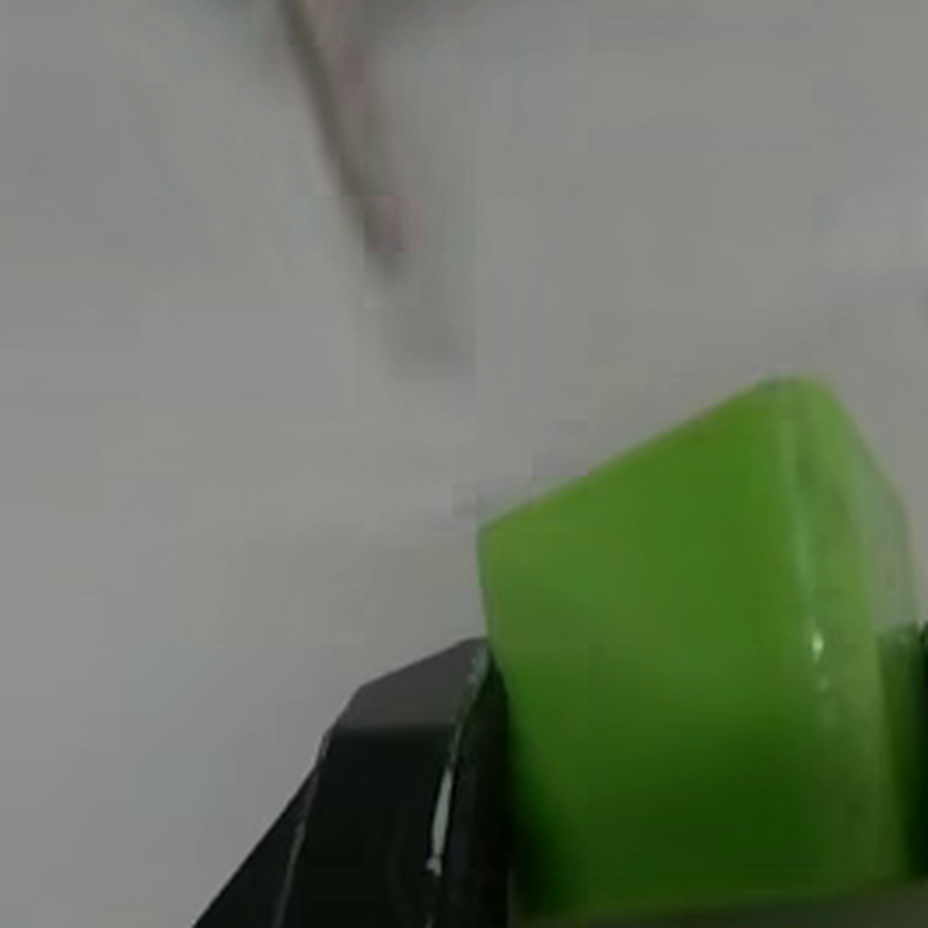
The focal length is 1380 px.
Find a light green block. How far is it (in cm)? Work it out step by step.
Position in the image: (702, 607)
Opposite edges: (678, 429), (739, 904)
Span in pixels = sqrt((739 - 678)**2 + (904 - 429)**2) = 479 px
Actual span ~ 2.9 cm
Depth = focal length * actual span / span in pixels = 1380 * 2.9 / 479 = 8.4 cm
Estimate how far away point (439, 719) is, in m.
0.08
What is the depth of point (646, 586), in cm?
8.6
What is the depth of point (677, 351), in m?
0.11
